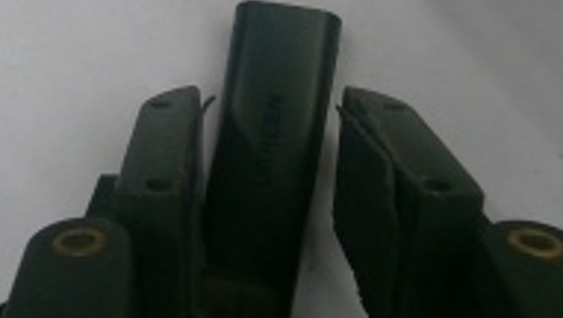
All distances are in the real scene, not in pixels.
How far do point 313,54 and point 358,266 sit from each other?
1.45 inches

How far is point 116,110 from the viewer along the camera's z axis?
114mm

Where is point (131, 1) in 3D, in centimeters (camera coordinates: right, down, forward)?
(-2.8, -3.0, 11.7)

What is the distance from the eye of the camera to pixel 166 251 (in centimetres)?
7.2

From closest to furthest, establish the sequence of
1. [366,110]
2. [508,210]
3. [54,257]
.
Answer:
[54,257], [366,110], [508,210]

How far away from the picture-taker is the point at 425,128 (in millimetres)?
86

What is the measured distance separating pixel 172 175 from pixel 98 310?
21 mm

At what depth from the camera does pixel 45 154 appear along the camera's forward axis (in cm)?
11.2

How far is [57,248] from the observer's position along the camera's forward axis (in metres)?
0.07

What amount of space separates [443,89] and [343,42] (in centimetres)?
2.0

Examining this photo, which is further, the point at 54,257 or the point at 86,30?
the point at 86,30

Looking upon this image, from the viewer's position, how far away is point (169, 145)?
82 millimetres

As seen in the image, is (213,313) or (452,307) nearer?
(452,307)

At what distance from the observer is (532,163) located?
0.12 metres

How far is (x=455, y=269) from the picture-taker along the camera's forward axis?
75mm

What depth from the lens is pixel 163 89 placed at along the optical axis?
11.5cm

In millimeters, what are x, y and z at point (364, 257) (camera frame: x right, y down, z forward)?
(11, 13, 86)

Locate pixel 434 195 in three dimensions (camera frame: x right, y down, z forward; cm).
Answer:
(1.6, 0.4, 7.2)

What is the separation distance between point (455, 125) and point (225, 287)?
0.164 feet

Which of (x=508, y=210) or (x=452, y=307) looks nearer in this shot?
(x=452, y=307)

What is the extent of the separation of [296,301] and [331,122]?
3.2 cm

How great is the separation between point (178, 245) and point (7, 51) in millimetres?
65

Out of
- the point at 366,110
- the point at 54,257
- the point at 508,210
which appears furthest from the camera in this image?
the point at 508,210
